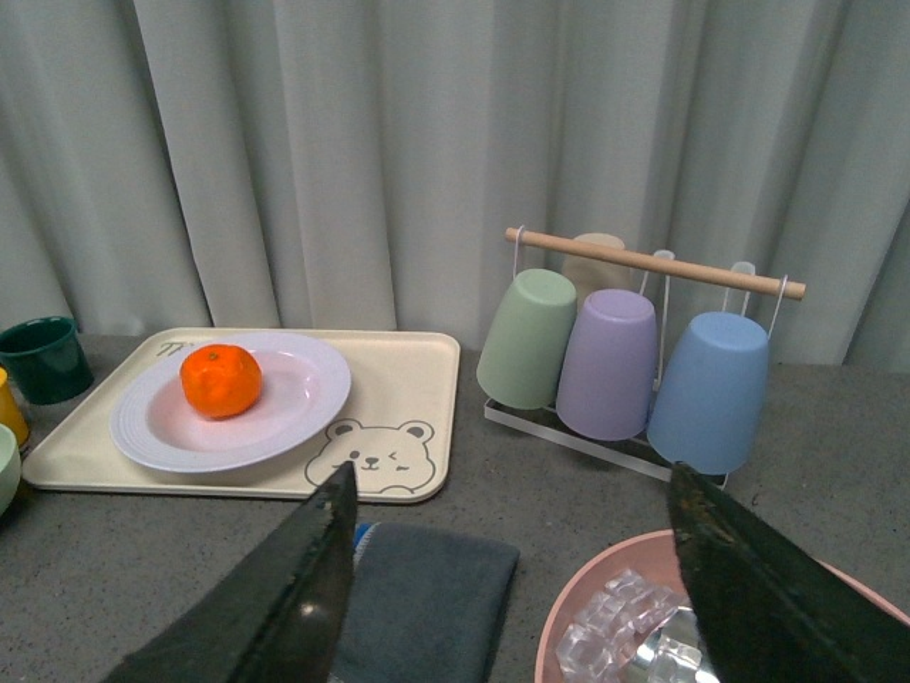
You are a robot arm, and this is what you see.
Would a 8 inches advance of the TCP along its approach vector fall short of the cup rack at (633,454)? True or false? True.
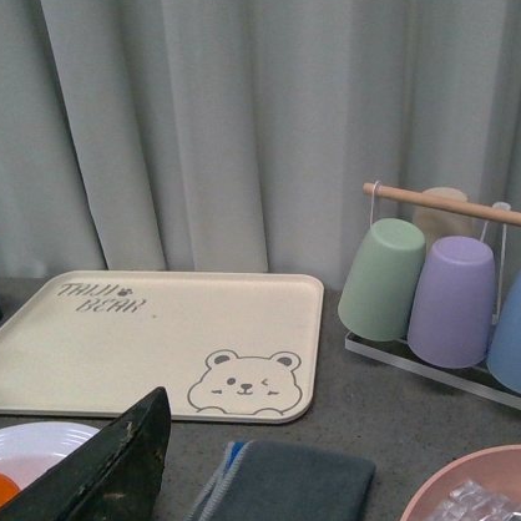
Would a 20 inches advance of the TCP along its approach vector fall short of the cup rack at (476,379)? True or false? False.
